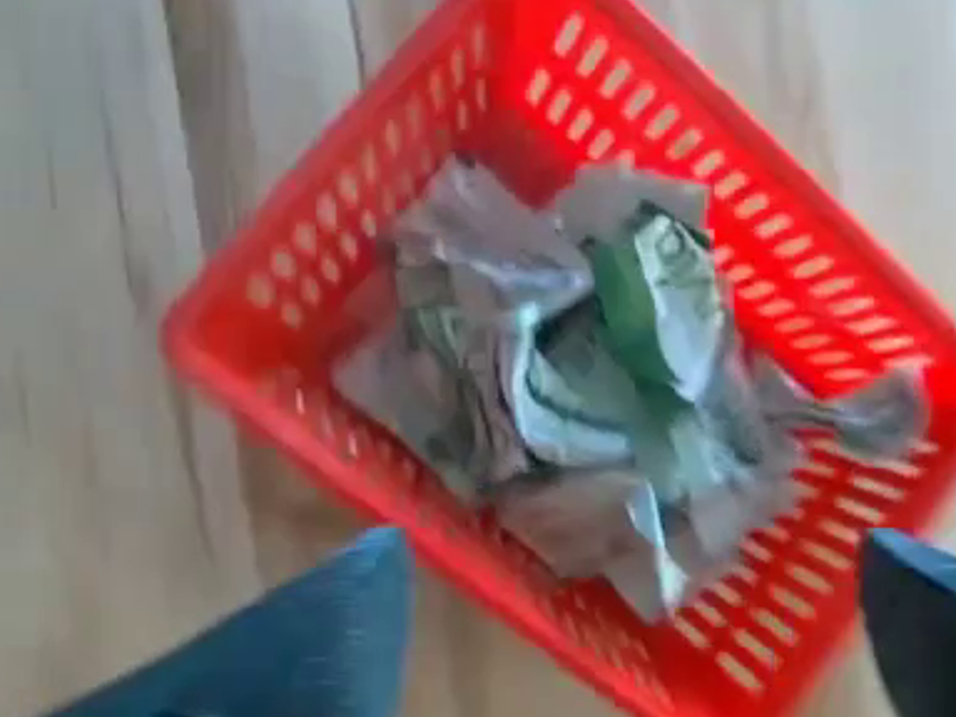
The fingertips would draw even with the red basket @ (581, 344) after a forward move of 8.6 cm.
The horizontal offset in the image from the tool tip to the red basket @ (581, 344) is 0.7 cm to the left.
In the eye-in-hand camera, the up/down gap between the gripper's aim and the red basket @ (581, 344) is 0.7 cm up.
